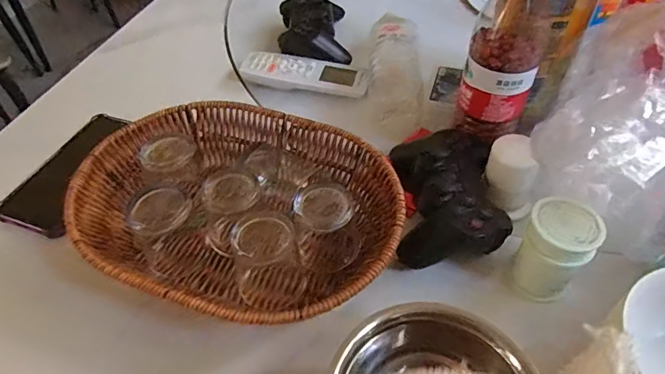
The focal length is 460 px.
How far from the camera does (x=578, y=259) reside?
13.09 inches

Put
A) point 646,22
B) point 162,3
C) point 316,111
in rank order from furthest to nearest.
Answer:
point 162,3 > point 316,111 > point 646,22

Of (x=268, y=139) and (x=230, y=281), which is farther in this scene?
(x=268, y=139)

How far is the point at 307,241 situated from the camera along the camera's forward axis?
15.66 inches

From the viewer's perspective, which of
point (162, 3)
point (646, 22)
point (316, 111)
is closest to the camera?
point (646, 22)

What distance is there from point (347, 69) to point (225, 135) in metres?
0.20

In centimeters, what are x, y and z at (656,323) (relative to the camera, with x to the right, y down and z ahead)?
(20.7, 8.8, 29.6)

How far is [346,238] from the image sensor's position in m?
0.39

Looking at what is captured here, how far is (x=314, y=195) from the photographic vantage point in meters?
0.36

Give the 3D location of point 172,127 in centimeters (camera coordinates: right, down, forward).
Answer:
(-15.7, -5.8, 45.3)

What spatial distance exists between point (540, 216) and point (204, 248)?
272mm

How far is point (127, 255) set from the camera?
389 mm

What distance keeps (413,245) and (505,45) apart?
0.612 ft

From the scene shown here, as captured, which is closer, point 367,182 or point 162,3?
point 367,182

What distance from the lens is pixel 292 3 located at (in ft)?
2.19

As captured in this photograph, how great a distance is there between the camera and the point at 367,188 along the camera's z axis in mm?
407

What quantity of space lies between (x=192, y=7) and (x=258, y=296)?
55.9cm

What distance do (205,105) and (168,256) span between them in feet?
0.50

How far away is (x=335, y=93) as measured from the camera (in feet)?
1.86

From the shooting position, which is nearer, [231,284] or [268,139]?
[231,284]

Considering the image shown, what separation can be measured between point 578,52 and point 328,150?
261 mm

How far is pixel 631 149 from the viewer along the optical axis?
27.6 cm

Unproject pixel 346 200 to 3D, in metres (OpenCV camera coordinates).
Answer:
(0.011, 0.010, 0.352)
